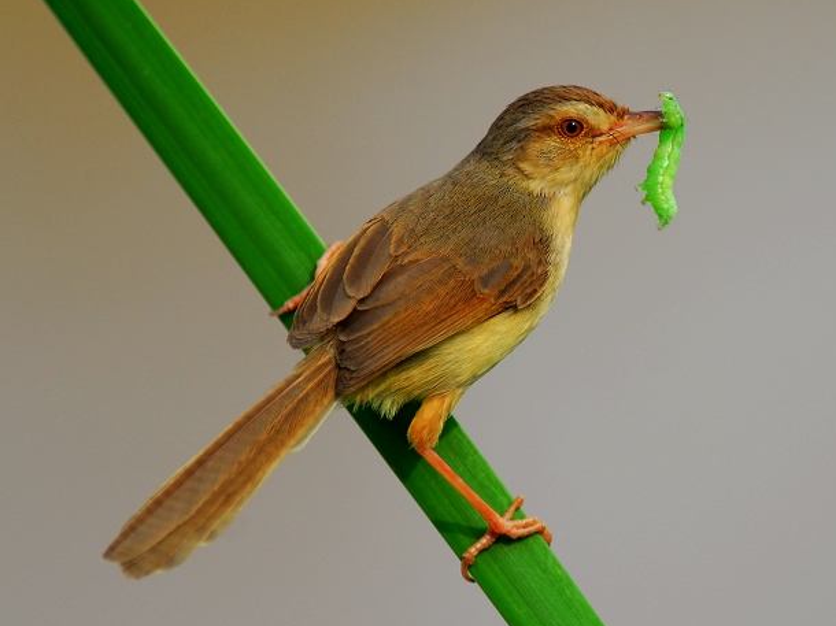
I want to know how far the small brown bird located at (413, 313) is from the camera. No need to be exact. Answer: I'd say 0.29 m.
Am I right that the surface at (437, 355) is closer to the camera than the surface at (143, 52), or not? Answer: nope
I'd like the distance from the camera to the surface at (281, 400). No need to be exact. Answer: About 0.27 m.
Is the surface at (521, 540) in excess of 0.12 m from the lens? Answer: yep
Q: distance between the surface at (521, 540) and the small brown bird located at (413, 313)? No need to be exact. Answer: I get 0.05 m.
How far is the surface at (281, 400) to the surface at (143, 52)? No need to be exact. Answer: Close to 0.06 m.
